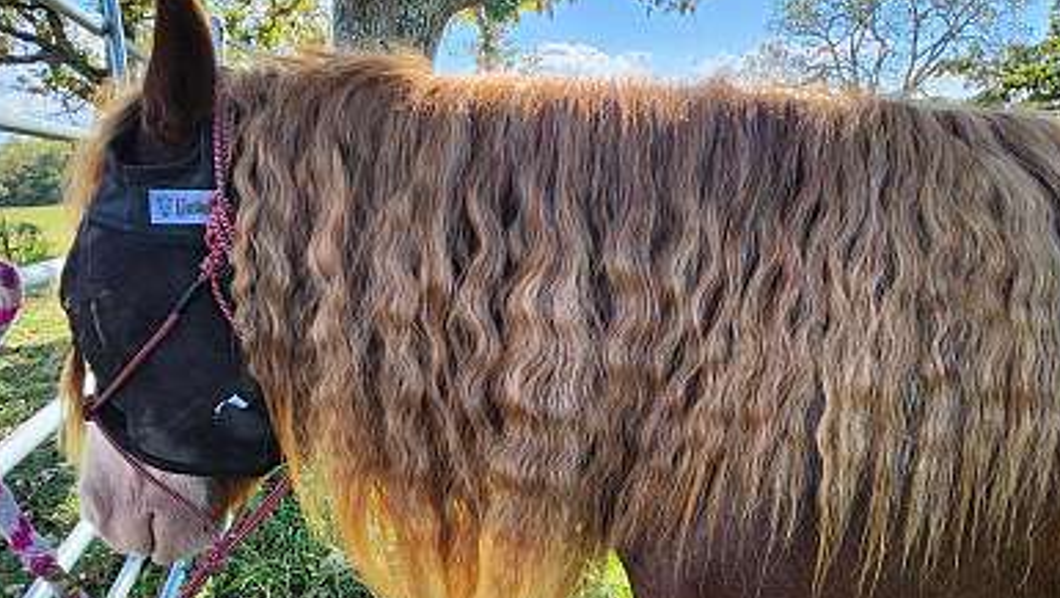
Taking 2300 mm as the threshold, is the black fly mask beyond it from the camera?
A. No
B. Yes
A

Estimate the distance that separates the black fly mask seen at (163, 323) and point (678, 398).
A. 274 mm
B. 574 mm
B

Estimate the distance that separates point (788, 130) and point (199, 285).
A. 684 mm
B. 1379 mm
A

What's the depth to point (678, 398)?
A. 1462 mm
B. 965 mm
B

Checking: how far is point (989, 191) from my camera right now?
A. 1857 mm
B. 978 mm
B

